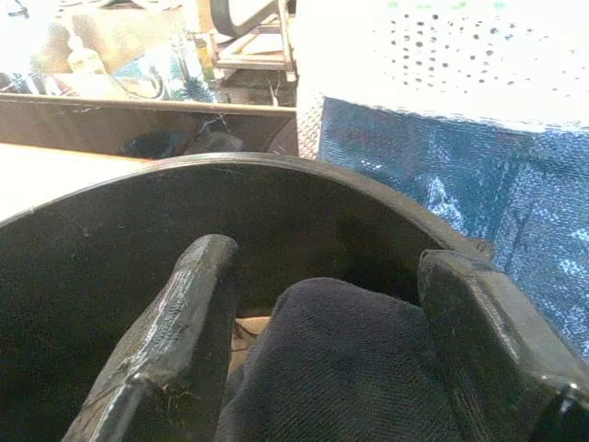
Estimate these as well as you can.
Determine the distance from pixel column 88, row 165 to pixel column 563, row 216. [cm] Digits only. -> 69.8
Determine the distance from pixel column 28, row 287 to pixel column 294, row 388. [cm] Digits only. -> 21.0
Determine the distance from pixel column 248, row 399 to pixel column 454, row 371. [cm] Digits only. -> 5.8
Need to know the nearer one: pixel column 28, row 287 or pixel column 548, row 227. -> pixel column 28, row 287
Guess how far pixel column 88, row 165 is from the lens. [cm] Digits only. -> 66.2
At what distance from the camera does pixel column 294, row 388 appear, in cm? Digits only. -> 10.3
